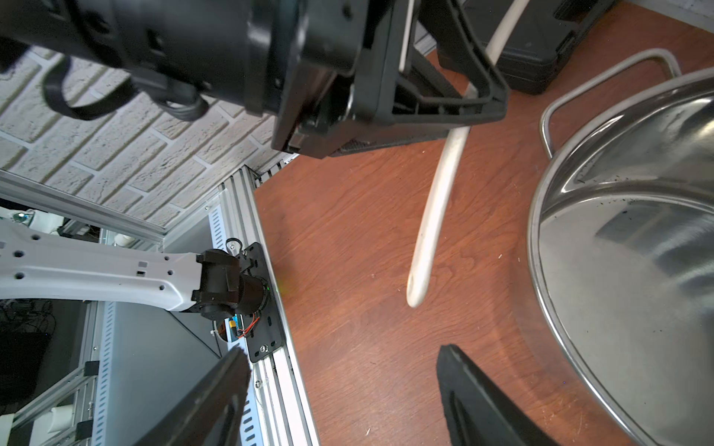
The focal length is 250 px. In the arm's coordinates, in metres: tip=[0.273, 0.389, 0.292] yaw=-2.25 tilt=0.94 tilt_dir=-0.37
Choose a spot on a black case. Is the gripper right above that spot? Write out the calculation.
Black case: pixel (541, 58)
Going straight down, the gripper lands at: (428, 345)
Error right in the picture ≈ 0.198 m
Error up in the picture ≈ 0.339 m
Picture right, in the arm's axes = (cos(yaw), sin(yaw)) = (cos(-2.25), sin(-2.25)) = (-0.628, -0.778)
Picture up, in the arm's axes = (-sin(yaw), cos(yaw)) = (0.778, -0.628)
Move = error right × picture right + error up × picture up = 0.198 × (-0.628, -0.778) + 0.339 × (0.778, -0.628) = (0.139, -0.367) m
Target = tip + move = (0.273, 0.389) + (0.139, -0.367) = (0.412, 0.022) m
Distance to move = √(0.139² + (-0.367)²) = 0.392 m
Lined up (within 0.02 m)? 0.392 ≥ 0.02, so no
